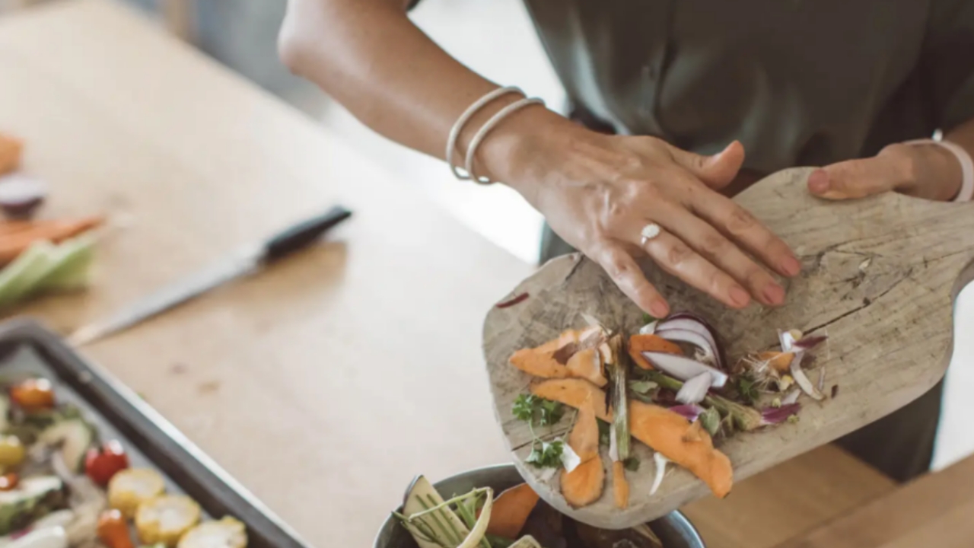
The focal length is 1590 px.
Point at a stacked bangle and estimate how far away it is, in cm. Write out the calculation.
Location: (482, 130)
Edge pixels: (450, 170), (514, 87)
Size in the image = sqrt((514 - 450)^2 + (170 - 87)^2) = 105 px
True size ≈ 6.8 cm
Depth = focal length * true size / size in the image = 1590 * 6.8 / 105 = 103.0 cm
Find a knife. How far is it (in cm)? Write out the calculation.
Location: (213, 276)
Edge pixels: (69, 342), (350, 211)
Size in the image = sqrt((350 - 69)^2 + (342 - 211)^2) = 310 px
True size ≈ 24.5 cm
Depth = focal length * true size / size in the image = 1590 * 24.5 / 310 = 125.7 cm
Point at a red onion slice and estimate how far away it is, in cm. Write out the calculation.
Location: (685, 367)
Edge pixels: (643, 355), (727, 380)
Size in the image = sqrt((727 - 643)^2 + (380 - 355)^2) = 88 px
True size ≈ 5.2 cm
Depth = focal length * true size / size in the image = 1590 * 5.2 / 88 = 94.0 cm
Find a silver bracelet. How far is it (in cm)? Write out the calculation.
Location: (466, 119)
Edge pixels: (446, 162), (507, 86)
Size in the image = sqrt((507 - 446)^2 + (162 - 86)^2) = 97 px
True size ≈ 6.3 cm
Depth = focal length * true size / size in the image = 1590 * 6.3 / 97 = 103.3 cm
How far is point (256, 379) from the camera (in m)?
1.153
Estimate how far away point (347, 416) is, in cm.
111.8
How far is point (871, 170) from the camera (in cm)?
101.5
